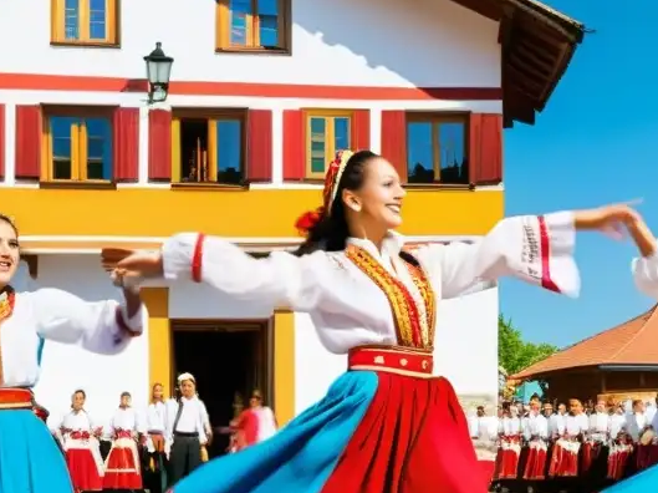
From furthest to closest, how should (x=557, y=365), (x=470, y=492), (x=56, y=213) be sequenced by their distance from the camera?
(x=557, y=365)
(x=56, y=213)
(x=470, y=492)

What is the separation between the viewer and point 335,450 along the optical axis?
4152 mm

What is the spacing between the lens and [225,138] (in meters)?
21.7

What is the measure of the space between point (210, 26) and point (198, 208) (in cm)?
286

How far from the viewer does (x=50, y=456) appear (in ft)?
15.8

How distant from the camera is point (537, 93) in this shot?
23674 mm

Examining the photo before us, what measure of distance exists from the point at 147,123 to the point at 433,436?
17.7 meters

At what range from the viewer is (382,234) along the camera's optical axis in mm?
4568

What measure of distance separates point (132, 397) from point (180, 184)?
3356 mm

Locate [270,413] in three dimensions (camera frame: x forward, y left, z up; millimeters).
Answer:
(5538, 237, -679)

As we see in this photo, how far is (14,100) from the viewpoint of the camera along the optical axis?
21.4 meters

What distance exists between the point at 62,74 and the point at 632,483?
706 inches

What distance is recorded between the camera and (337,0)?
2180 centimetres

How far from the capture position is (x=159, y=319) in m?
21.1

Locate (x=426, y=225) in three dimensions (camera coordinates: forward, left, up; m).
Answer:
(21.10, -1.50, 0.32)

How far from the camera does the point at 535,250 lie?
14.5 ft

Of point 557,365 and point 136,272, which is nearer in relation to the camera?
point 136,272

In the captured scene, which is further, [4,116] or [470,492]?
[4,116]

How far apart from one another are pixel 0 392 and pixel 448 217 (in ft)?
54.4

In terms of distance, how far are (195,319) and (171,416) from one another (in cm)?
244

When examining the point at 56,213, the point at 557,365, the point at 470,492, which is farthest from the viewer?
the point at 557,365

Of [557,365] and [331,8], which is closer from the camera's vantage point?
[331,8]

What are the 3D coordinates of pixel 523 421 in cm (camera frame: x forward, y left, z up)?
(2384, -343, -309)
